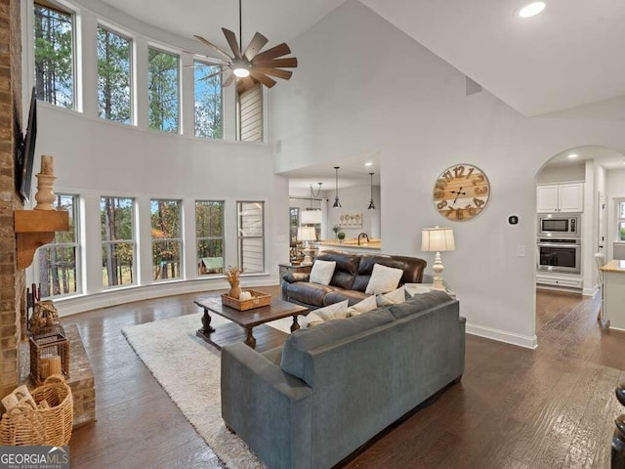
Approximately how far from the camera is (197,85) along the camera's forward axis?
7.33m

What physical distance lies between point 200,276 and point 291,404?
244 inches

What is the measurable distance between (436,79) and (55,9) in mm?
6203

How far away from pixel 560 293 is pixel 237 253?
23.5 ft

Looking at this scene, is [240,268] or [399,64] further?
[240,268]

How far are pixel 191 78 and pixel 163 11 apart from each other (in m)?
1.29

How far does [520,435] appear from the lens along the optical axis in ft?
7.68

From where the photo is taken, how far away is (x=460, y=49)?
97.6 inches

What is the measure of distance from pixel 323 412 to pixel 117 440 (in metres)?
1.60

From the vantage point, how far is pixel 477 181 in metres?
4.39

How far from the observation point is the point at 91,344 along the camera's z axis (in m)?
4.12

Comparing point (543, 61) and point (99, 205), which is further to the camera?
point (99, 205)

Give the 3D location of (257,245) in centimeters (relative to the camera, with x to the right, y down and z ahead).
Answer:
(-138, 28, 813)

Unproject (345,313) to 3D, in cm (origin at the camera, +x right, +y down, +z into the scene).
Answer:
(26, 62, 257)

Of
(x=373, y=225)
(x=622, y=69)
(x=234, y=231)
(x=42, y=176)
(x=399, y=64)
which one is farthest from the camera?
(x=373, y=225)

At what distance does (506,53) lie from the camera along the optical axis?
2504mm

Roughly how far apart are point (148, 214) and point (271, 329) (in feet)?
12.5

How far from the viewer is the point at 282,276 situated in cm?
657

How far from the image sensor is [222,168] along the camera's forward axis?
7594mm

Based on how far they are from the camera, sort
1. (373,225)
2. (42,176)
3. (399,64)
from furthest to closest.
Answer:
(373,225), (399,64), (42,176)

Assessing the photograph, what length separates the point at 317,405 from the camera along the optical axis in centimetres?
182

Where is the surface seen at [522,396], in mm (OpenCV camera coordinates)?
(1847, 1418, 2859)

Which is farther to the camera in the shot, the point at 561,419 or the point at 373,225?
the point at 373,225
